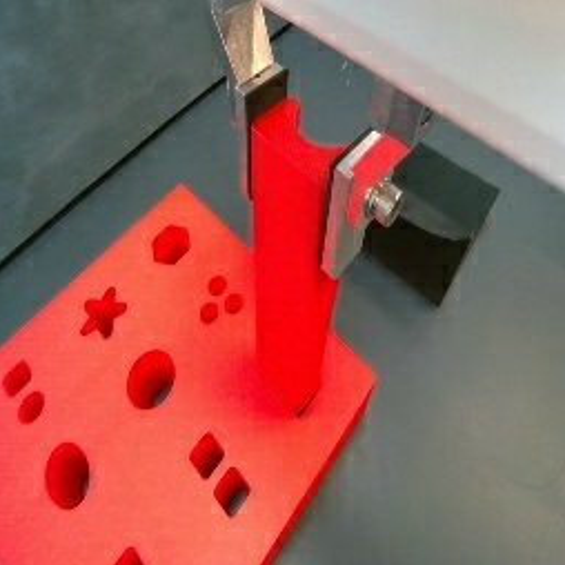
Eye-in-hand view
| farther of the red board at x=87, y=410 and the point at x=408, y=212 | The point at x=408, y=212 |
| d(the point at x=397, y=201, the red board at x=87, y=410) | 23.5 cm |
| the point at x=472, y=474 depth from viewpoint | 25.9 cm |
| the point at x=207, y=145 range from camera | 43.6 cm |
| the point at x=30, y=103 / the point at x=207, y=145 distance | 19.2 cm |
